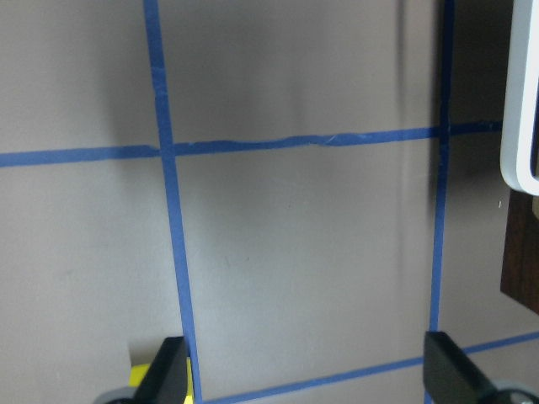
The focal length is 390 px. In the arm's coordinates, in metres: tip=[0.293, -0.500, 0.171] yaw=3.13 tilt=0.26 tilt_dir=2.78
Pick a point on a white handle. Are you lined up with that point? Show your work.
White handle: at (523, 71)
Going straight down, the gripper lands at: (237, 232)
Error right in the picture ≈ 0.121 m
Error up in the picture ≈ 0.110 m
Picture right, in the arm's axes = (cos(yaw), sin(yaw)) = (cos(3.13), sin(3.13)) = (-1.000, 0.012)
Picture up, in the arm's axes = (-sin(yaw), cos(yaw)) = (-0.012, -1.000)
Move = error right · picture right + error up · picture up = 0.121 · (-1.000, 0.012) + 0.110 · (-0.012, -1.000) = (-0.122, -0.109) m
Target = tip + move = (0.293, -0.500) + (-0.122, -0.109) = (0.171, -0.609) m
Distance to move = √((-0.122)² + (-0.109)²) = 0.164 m
Lined up (within 0.02 m)? 0.164 ≥ 0.02, so no
